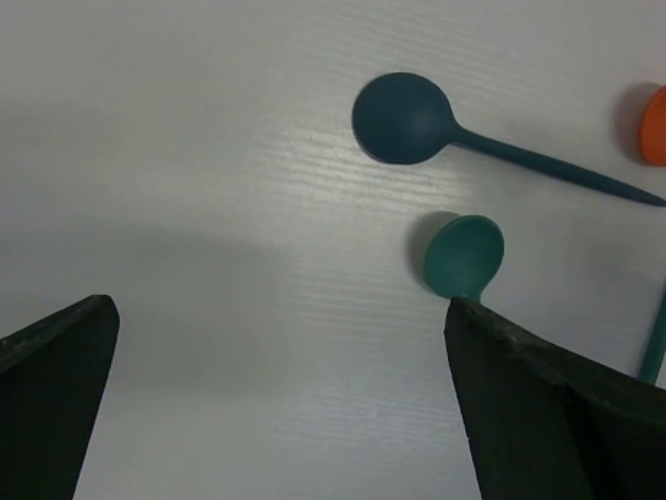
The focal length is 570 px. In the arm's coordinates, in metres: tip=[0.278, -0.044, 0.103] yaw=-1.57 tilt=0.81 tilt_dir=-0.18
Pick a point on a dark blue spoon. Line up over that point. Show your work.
Dark blue spoon: pixel (403, 114)
Spot straight below the gripper: (242, 260)
Error right in the image ≈ 0.073 m
Error up in the image ≈ 0.066 m
Image right, in the arm's axes = (cos(yaw), sin(yaw)) = (cos(-1.57), sin(-1.57)) = (0.001, -1.000)
Image up, in the arm's axes = (-sin(yaw), cos(yaw)) = (1.000, 0.001)
Move = error right · image right + error up · image up = 0.073 · (0.001, -1.000) + 0.066 · (1.000, 0.001) = (0.066, -0.073) m
New position = tip + move = (0.278, -0.044) + (0.066, -0.073) = (0.344, -0.117) m
Distance to move = √(0.066² + (-0.073)²) = 0.098 m
Already lined up (within 0.02 m)? 0.098 ≥ 0.02, so no
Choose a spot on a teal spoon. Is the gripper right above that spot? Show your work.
Teal spoon: pixel (464, 253)
Spot straight below the gripper: (242, 260)
Error right in the image ≈ 0.104 m
Error up in the image ≈ 0.002 m
Image right, in the arm's axes = (cos(yaw), sin(yaw)) = (cos(-1.57), sin(-1.57)) = (0.001, -1.000)
Image up, in the arm's axes = (-sin(yaw), cos(yaw)) = (1.000, 0.001)
Move = error right · image right + error up · image up = 0.104 · (0.001, -1.000) + 0.002 · (1.000, 0.001) = (0.002, -0.104) m
New position = tip + move = (0.278, -0.044) + (0.002, -0.104) = (0.280, -0.148) m
Distance to move = √(0.002² + (-0.104)²) = 0.104 m
Lined up (within 0.02 m)? 0.104 ≥ 0.02, so no
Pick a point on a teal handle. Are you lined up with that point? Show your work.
Teal handle: pixel (545, 165)
Spot straight below the gripper: (242, 260)
Error right in the image ≈ 0.149 m
Error up in the image ≈ 0.044 m
Image right, in the arm's axes = (cos(yaw), sin(yaw)) = (cos(-1.57), sin(-1.57)) = (0.001, -1.000)
Image up, in the arm's axes = (-sin(yaw), cos(yaw)) = (1.000, 0.001)
Move = error right · image right + error up · image up = 0.149 · (0.001, -1.000) + 0.044 · (1.000, 0.001) = (0.044, -0.149) m
New position = tip + move = (0.278, -0.044) + (0.044, -0.149) = (0.322, -0.193) m
Distance to move = √(0.044² + (-0.149)²) = 0.155 m
Lined up (within 0.02 m)? 0.155 ≥ 0.02, so no
